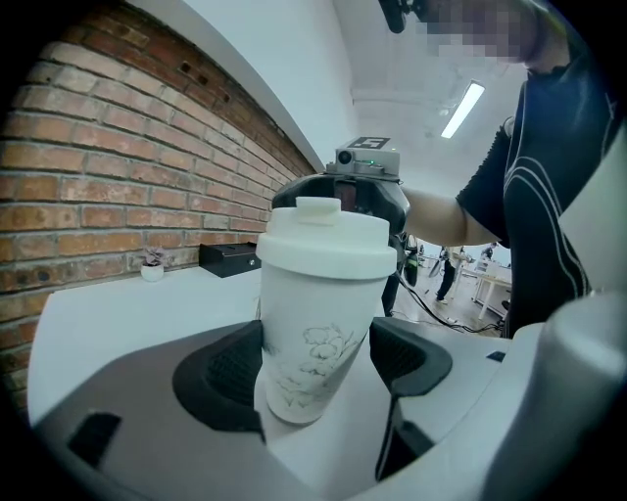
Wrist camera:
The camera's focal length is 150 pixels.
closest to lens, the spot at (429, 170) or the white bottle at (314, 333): the white bottle at (314, 333)
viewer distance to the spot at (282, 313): 2.4 inches
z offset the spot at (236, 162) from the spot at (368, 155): 12.5 inches
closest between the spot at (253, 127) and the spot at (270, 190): the spot at (253, 127)
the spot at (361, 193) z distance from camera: 6.5 inches
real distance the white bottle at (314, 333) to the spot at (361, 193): 6.2 inches
